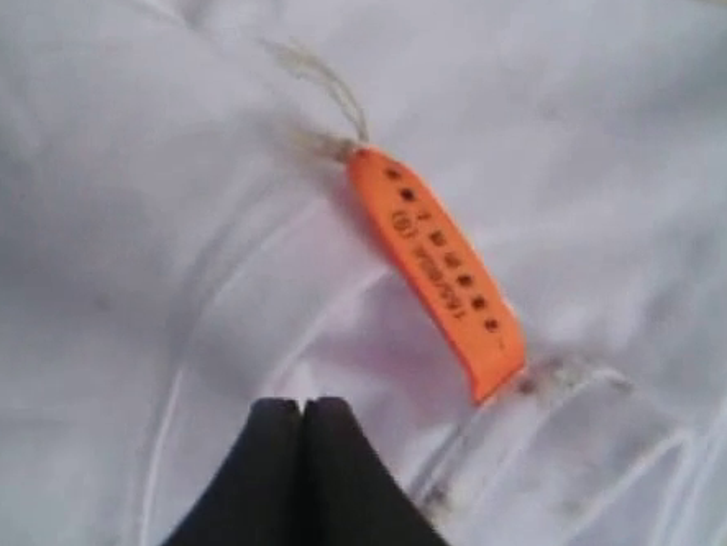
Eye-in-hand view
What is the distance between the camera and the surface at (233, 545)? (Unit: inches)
3.1 inches

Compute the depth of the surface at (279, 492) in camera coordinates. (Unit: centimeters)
9.0 centimeters

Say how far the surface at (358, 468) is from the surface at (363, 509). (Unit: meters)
0.009 meters

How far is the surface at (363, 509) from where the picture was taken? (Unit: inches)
3.4 inches

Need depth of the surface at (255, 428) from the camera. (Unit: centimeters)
10.5 centimeters

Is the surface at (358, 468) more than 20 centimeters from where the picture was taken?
No

